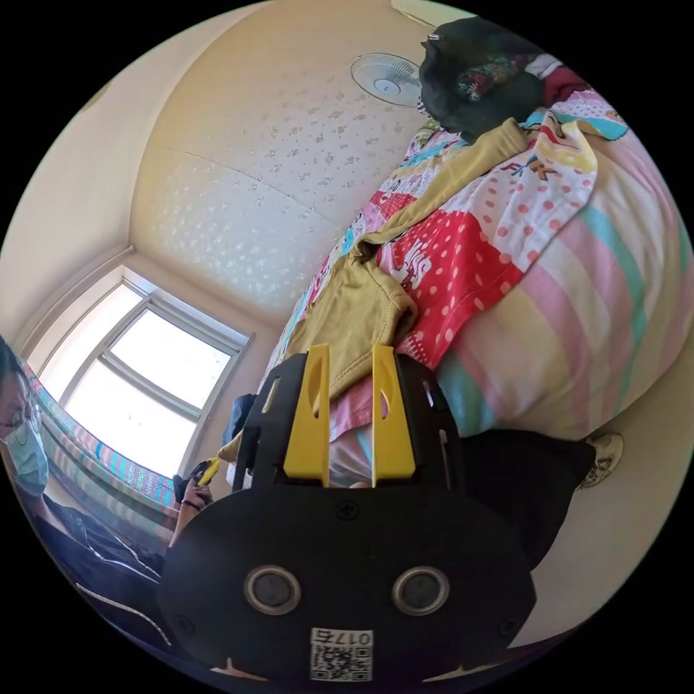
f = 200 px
What distance is the point at x=257, y=364 from the camera at?
Answer:
~1.82 m
So how far away from us is the point at x=175, y=410 in this picture?
Answer:
~1.29 m
How far into the scene is the point at x=183, y=350, counting from the camera?
Answer:
~1.62 m
